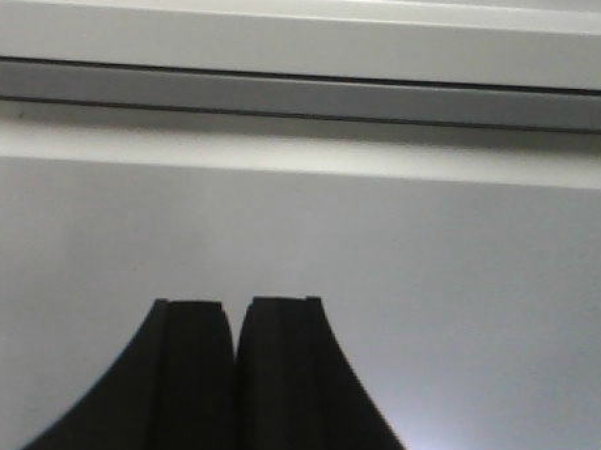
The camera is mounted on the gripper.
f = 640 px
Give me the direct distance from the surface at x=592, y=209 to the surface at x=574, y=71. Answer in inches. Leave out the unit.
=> 2.8
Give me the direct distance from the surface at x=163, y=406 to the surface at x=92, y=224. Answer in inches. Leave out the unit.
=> 8.8
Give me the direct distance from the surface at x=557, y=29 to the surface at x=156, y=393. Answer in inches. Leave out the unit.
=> 9.0
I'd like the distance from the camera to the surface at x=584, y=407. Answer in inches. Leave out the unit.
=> 15.9
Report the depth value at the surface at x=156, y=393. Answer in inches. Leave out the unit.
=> 3.4
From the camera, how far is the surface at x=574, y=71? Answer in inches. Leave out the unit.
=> 10.5
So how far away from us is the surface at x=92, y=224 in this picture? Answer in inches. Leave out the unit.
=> 11.5
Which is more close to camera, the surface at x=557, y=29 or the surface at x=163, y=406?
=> surface at x=163, y=406
